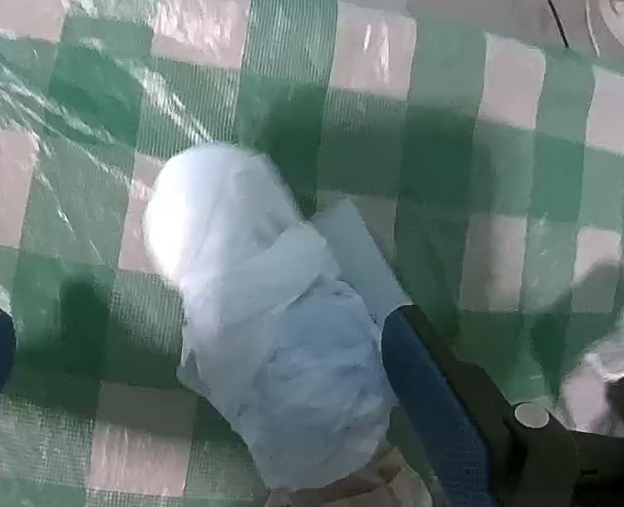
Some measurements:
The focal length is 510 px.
Is the checked tablecloth at (490, 150) at a shallower depth than the spot at (86, 504)?
A) Yes
B) No
B) No
If I drew a straight line from the spot at (15, 506) to the checked tablecloth at (490, 150), how long would it be?
A) 4.2 in
B) 7.9 in
B) 7.9 in
Which is nearer to us in this shot, the worktop at (366, 75) or the spot at (321, 376)?
A) the worktop at (366, 75)
B) the spot at (321, 376)
B) the spot at (321, 376)
What is the Euclidean distance between the spot at (86, 504) and the worktop at (366, 75)?
A) 2.0 in
B) 3.6 in
C) 6.5 in
D) 11.9 in
C) 6.5 in
Does the spot at (15, 506) appear deeper in the image than the spot at (472, 411)?
A) Yes
B) No
A) Yes
Tell me the distance between the camera and the spot at (140, 371).
A) 2.7 in
B) 5.7 in
C) 1.3 in
B) 5.7 in
What is the true 3D distance from the spot at (169, 332) to the spot at (140, 371)?
A) 0.6 in
B) 1.2 in
A) 0.6 in
